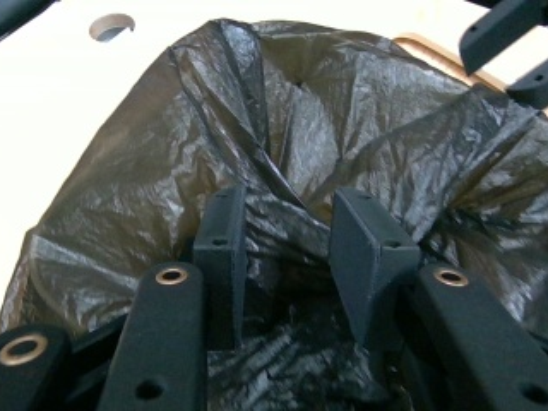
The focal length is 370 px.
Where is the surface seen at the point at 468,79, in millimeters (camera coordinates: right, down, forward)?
(183, -119, 359)

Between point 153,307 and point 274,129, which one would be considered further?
point 274,129

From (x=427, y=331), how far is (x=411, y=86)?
0.399 ft

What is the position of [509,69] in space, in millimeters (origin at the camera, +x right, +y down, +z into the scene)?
(228, -132, 370)

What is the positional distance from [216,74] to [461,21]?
36.6cm

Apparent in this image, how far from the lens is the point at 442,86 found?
0.158 metres

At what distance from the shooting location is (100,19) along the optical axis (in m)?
0.398

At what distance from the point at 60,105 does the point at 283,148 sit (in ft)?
0.905

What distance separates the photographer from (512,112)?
143 mm

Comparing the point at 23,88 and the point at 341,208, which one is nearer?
the point at 341,208

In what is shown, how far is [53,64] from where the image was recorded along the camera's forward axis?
0.361m

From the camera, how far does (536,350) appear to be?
55 mm

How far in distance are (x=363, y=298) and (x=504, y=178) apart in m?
0.090

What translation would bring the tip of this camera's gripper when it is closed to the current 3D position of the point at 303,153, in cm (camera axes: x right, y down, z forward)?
(0.8, -2.9, 4.7)

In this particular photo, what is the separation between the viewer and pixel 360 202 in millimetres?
95

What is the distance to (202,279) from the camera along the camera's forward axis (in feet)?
0.232

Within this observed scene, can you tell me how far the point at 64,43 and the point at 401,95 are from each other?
37.2 centimetres

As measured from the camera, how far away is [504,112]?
0.470 ft

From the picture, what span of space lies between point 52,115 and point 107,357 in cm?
33.3

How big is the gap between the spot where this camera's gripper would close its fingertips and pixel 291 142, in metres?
0.059

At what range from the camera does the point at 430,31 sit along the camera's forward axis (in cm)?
39.6

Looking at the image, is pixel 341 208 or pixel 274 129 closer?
pixel 341 208

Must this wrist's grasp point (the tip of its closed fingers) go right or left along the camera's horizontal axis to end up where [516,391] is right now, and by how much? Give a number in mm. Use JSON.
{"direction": "right", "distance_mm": 26}

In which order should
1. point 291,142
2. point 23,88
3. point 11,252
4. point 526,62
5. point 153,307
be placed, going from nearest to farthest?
point 153,307, point 291,142, point 11,252, point 23,88, point 526,62

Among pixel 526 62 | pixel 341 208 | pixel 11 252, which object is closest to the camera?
pixel 341 208

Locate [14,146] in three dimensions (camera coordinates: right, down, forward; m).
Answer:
(-0.227, -0.052, 0.310)

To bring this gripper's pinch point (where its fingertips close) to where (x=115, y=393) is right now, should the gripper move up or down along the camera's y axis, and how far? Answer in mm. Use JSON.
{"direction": "down", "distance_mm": 17}
